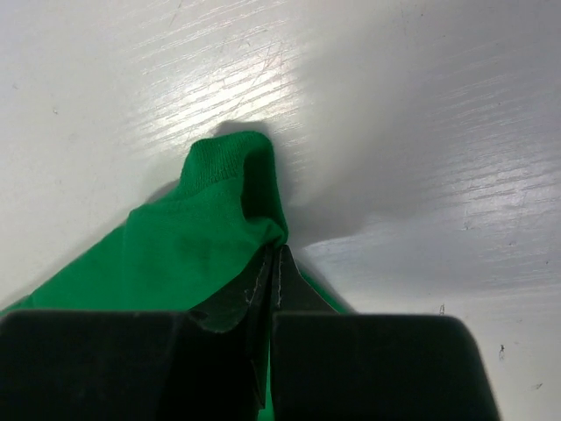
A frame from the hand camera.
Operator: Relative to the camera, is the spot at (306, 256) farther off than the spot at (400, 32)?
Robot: yes
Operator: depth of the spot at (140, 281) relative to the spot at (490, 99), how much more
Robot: about 6.2 cm
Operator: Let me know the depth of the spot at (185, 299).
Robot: about 16.7 cm
